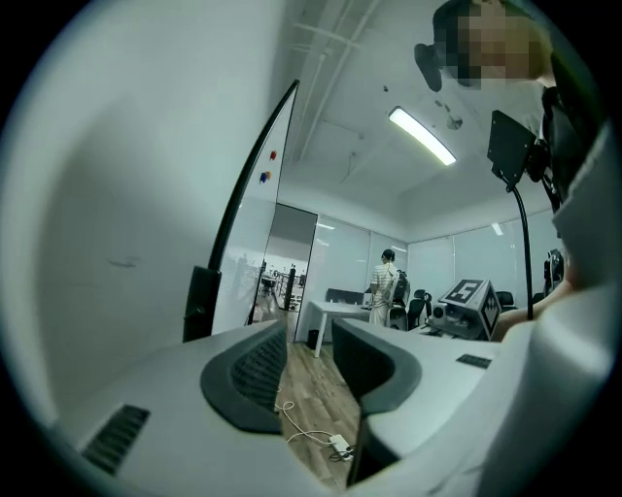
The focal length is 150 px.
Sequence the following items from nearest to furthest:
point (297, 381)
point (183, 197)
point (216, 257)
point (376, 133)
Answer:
point (216, 257)
point (183, 197)
point (297, 381)
point (376, 133)

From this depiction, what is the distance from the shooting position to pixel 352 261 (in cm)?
271.5

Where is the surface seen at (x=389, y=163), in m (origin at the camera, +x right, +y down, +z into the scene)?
(1.557, -1.663, 2.442)

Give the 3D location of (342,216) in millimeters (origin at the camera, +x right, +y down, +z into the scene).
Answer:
(629, -599, 2758)

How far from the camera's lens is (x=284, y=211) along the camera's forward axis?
256.2 centimetres

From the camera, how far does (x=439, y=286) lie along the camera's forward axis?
2.241 metres

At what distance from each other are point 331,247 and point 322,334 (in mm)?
1470

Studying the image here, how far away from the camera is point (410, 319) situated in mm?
2219

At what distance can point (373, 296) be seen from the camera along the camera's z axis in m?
1.871

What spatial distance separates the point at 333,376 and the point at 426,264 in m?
2.816

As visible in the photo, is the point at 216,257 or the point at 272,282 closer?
the point at 216,257

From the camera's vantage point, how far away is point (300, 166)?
2.665 m

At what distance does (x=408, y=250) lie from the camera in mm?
3182

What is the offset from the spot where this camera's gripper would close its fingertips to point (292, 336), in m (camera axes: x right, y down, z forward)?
(-0.329, 1.532, 2.258)

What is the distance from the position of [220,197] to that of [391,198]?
11.739 ft

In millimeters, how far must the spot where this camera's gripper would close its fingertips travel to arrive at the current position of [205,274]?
149

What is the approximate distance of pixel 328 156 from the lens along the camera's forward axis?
2587 mm

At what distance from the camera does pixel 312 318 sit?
93.08 inches

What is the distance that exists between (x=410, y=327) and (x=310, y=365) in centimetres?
195.9

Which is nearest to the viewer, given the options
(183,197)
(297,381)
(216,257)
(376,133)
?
(216,257)

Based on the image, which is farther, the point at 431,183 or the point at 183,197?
the point at 431,183

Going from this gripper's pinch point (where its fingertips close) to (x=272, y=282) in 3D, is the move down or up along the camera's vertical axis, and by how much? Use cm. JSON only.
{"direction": "down", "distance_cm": 54.7}

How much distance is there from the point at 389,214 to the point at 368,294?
1903mm

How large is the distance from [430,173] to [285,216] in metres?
3.091

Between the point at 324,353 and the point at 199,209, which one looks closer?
the point at 199,209

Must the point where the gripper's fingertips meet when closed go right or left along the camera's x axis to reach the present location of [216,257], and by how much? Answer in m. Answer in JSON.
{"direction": "left", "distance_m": 0.137}

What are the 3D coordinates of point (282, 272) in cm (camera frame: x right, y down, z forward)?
(-47.3, 42.0, 245.1)
